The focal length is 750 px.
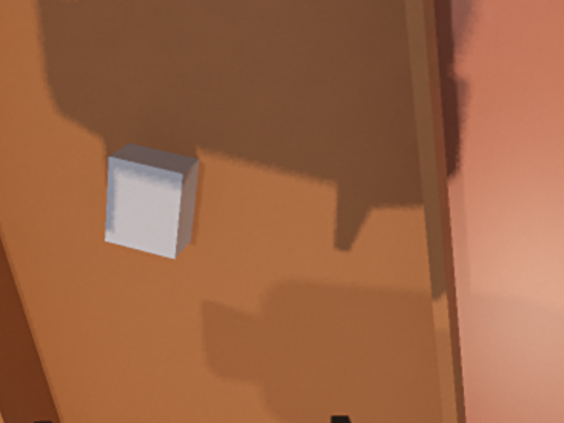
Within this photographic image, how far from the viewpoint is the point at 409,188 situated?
20.7 centimetres

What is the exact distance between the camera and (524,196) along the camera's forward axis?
0.203 metres

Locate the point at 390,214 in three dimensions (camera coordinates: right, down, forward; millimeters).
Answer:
(30, 1, 211)

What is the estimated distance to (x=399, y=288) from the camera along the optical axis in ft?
0.717

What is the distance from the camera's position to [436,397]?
0.229 meters

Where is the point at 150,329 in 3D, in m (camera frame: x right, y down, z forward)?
(-0.044, 0.040, 0.247)

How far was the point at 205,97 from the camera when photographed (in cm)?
21.2

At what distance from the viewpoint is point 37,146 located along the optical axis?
232mm

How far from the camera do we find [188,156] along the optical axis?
0.722 feet

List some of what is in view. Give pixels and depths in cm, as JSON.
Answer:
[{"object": "tray", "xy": [287, 203], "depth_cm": 21.8}, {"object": "block", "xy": [151, 199], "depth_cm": 21.3}]

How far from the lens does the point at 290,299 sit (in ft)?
0.751
